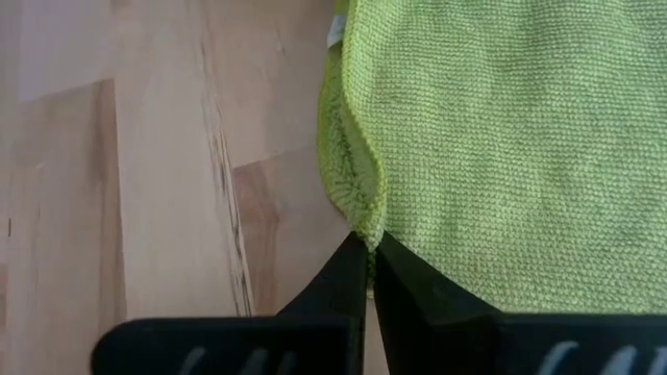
(1) What's the hand-relative offset to the green towel located at (492,136)?
1) right by 43 millimetres / up by 31 millimetres / forward by 20 millimetres 2) left by 43 millimetres / up by 31 millimetres / forward by 20 millimetres 3) right by 43 millimetres / down by 31 millimetres / forward by 20 millimetres 4) left by 43 millimetres / down by 31 millimetres / forward by 20 millimetres
Solution: 1) right by 43 millimetres / up by 31 millimetres / forward by 20 millimetres
